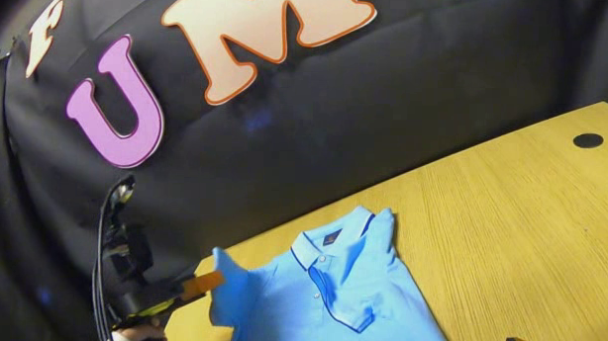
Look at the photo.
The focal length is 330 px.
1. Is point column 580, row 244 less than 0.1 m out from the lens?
No
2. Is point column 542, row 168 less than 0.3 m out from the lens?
No
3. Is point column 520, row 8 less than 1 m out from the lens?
Yes
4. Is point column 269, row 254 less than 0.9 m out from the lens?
Yes
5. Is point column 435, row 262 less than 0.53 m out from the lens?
Yes
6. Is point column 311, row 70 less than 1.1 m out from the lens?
Yes
